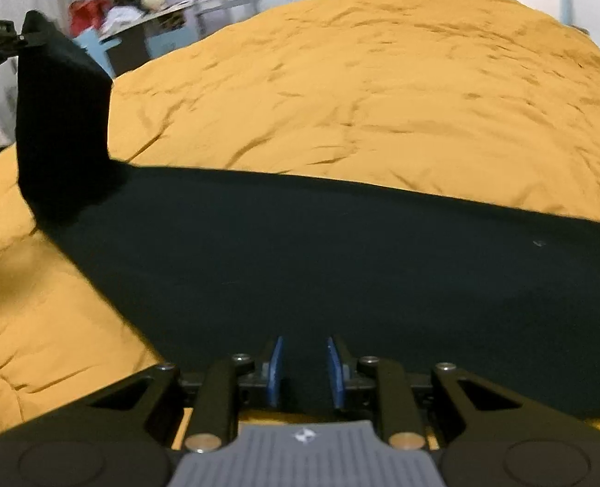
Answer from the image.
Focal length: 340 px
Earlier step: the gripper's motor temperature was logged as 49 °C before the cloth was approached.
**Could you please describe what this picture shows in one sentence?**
A robot gripper with open jaws faces a dark cloth spread over a rumpled mustard-yellow cover, with part of a cluttered room visible behind.

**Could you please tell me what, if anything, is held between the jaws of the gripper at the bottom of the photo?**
Nothing is held between its open jaws.

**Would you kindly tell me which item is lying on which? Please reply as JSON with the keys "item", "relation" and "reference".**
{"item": "dark cloth", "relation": "on", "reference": "yellow cover"}

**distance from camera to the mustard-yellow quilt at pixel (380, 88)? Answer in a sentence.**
The depth is 569 millimeters.

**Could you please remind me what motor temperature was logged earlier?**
49 °C

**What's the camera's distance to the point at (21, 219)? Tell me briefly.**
Around 371 millimeters.

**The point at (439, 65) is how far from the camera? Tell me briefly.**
Depth: 661 millimeters.

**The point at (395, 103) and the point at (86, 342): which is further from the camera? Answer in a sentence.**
The point at (395, 103) is the farther one.

